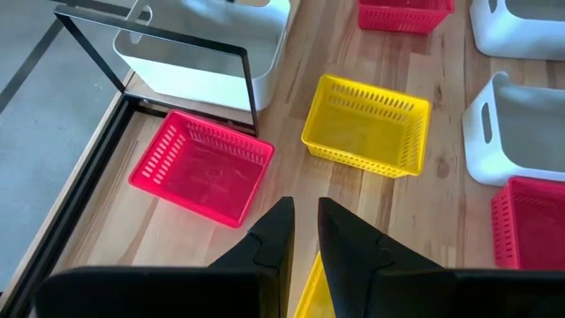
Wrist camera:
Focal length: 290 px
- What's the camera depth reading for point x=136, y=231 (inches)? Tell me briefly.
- The depth is 14.9 inches.
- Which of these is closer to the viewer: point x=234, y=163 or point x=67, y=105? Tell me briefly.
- Closer: point x=234, y=163
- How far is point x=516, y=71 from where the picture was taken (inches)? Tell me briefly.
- It's 18.4 inches away.
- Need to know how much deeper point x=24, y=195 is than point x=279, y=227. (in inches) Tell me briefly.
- Around 46.7 inches deeper.
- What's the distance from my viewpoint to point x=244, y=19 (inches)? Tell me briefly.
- About 16.2 inches from the camera.
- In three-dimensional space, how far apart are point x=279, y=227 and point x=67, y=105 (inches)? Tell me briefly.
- About 70.2 inches, straight-line.
